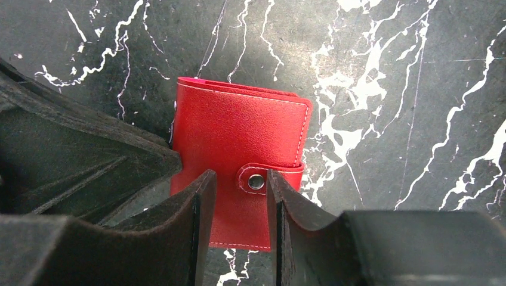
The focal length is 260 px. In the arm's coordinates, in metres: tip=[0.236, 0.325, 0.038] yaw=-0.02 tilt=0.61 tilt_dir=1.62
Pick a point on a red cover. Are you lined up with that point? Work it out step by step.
Red cover: at (241, 123)
Spot straight below the gripper: (240, 174)
Error right in the image ≈ 0.001 m
Error up in the image ≈ 0.030 m
Image right, in the arm's axes = (cos(yaw), sin(yaw)) = (cos(-0.02), sin(-0.02)) = (1.000, -0.020)
Image up, in the arm's axes = (-sin(yaw), cos(yaw)) = (0.020, 1.000)
Move = error right · image right + error up · image up = 0.001 · (1.000, -0.020) + 0.030 · (0.020, 1.000) = (0.002, 0.030) m
Target = tip + move = (0.236, 0.325) + (0.002, 0.030) = (0.238, 0.355) m
Length of the move = √(0.002² + 0.030²) = 0.030 m
Lined up (within 0.02 m)? 0.030 ≥ 0.02, so no
